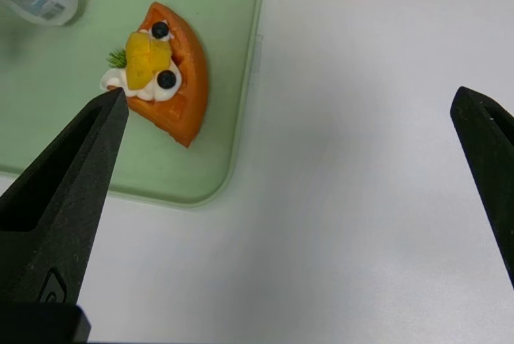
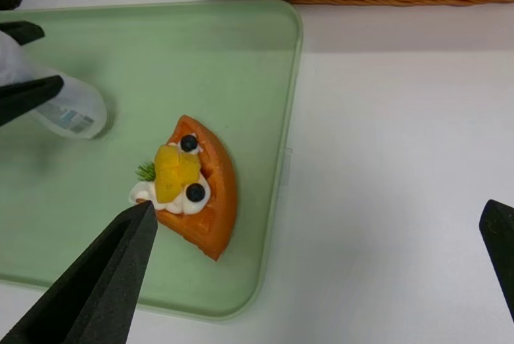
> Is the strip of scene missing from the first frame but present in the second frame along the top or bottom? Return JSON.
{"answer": "top"}
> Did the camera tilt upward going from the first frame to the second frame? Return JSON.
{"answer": "yes"}
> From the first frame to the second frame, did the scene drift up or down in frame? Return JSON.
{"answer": "down"}
